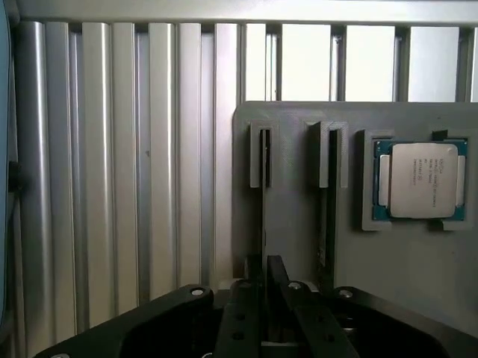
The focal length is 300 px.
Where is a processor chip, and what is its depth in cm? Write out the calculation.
Location: (423, 168)
Edges: (422, 217), (425, 142)
Size in the image = sqrt((425 - 422)^2 + (217 - 142)^2) = 75 px
Real size ≈ 4.2 cm
Distance = focal length * real size / size in the image = 300 * 4.2 / 75 = 16.8 cm
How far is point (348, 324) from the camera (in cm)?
9.8
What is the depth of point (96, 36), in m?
0.18
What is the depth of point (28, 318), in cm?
18.7
